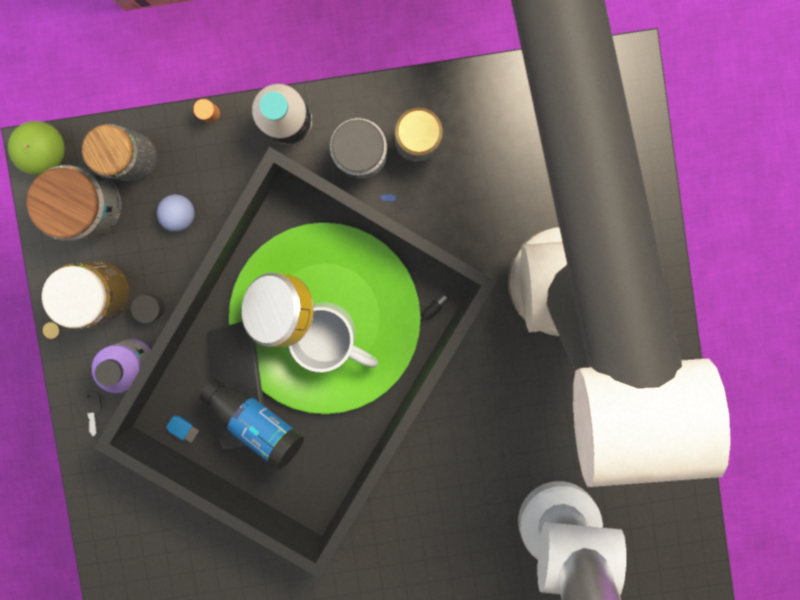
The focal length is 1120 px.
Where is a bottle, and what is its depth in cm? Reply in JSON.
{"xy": [253, 423], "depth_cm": 129.2}
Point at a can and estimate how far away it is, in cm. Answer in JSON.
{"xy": [277, 310], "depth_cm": 128.0}
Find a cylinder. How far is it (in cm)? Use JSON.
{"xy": [147, 308], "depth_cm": 136.6}
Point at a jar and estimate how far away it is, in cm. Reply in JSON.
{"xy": [85, 294], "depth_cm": 127.8}
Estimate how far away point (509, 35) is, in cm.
228.8
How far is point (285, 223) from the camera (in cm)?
139.1
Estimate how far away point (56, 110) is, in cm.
229.2
